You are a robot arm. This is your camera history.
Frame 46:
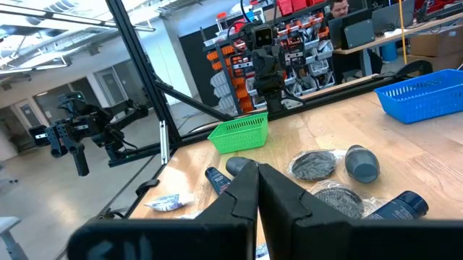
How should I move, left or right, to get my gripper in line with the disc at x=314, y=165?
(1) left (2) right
2
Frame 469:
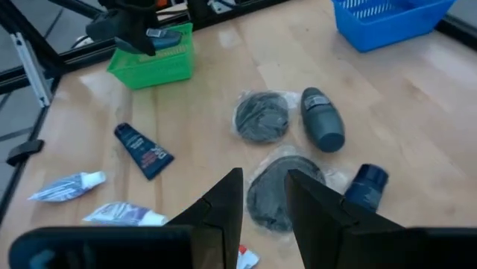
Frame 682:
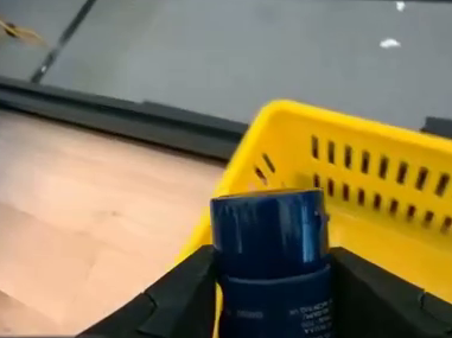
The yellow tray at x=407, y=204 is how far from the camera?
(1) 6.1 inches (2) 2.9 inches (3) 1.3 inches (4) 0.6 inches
1
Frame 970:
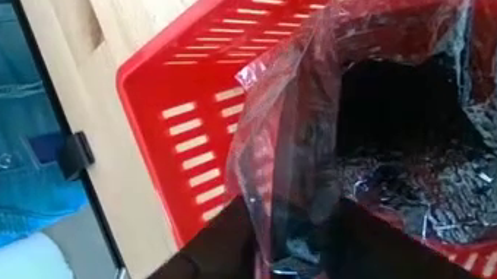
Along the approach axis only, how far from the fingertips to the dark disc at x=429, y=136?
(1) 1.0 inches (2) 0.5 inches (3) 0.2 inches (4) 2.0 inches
1
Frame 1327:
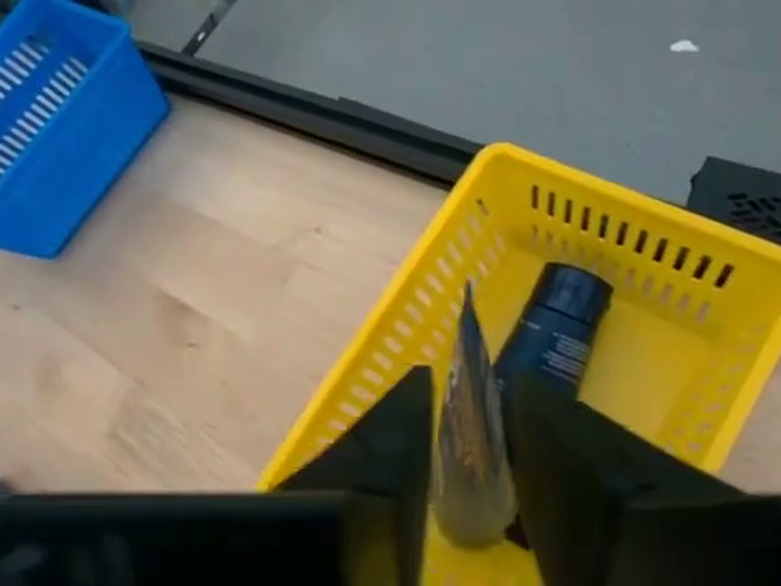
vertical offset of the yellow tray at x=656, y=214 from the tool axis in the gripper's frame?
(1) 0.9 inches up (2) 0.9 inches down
1
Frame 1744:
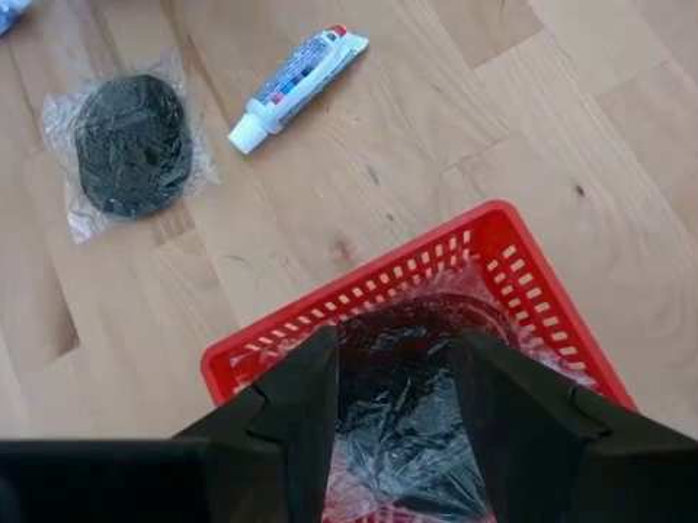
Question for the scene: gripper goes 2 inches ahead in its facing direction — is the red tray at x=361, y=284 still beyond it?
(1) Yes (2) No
1
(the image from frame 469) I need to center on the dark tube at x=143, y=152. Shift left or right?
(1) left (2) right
1
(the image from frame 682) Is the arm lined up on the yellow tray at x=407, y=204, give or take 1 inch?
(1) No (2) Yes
1
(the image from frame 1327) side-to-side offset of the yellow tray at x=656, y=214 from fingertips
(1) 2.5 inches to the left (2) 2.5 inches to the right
2
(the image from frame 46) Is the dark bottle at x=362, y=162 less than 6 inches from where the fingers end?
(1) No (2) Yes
1
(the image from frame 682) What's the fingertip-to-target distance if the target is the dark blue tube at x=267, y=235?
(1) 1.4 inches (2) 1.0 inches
2
